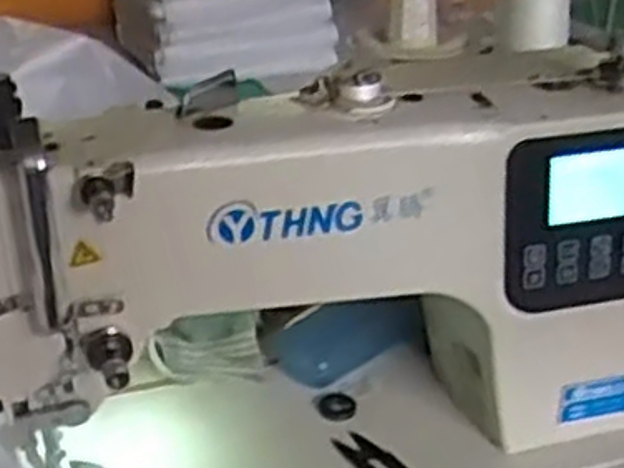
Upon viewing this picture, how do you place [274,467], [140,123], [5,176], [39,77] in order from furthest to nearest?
[39,77], [274,467], [140,123], [5,176]

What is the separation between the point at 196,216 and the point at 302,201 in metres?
0.057

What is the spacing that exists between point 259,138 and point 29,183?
12.7cm

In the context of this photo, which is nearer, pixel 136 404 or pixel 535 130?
pixel 535 130

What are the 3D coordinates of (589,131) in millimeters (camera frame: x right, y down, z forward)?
(153, -56, 593)

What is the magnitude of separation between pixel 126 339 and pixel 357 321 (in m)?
0.211

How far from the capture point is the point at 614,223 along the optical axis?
0.630 metres

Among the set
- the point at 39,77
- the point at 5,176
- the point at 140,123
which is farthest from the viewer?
the point at 39,77

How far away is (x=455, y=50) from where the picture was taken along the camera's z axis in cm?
110.0

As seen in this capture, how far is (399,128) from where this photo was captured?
0.590 metres

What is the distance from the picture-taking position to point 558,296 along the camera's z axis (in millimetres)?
628

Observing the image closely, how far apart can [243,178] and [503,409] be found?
24.3cm

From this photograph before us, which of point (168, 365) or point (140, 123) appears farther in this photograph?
point (168, 365)

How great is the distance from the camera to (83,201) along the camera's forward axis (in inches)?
21.11

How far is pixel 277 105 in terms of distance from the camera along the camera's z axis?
603 millimetres

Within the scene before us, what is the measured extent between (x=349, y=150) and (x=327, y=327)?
0.672 ft

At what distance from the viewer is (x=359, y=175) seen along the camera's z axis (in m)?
0.578

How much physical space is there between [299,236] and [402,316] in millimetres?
196

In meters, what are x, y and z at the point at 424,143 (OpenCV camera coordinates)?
(0.060, -0.049, 0.583)

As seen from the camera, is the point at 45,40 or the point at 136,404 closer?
the point at 136,404

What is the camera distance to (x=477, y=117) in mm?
602

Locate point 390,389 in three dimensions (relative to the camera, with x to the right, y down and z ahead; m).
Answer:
(0.055, 0.108, 0.758)

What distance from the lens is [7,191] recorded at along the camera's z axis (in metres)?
0.525
